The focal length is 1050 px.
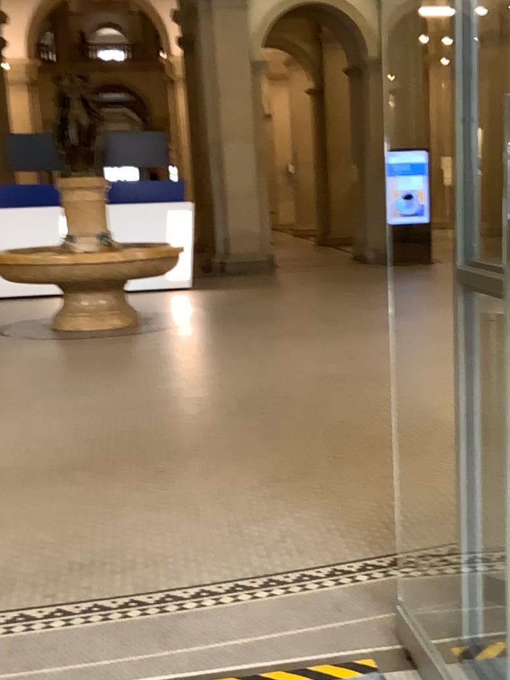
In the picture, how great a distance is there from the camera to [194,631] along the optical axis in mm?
3371

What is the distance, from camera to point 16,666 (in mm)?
3199

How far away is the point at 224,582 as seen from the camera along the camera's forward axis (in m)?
3.76

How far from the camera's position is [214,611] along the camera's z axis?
3516 millimetres

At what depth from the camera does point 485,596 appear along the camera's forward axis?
10.9 feet

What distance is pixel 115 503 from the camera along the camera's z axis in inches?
187

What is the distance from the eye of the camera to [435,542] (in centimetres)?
394
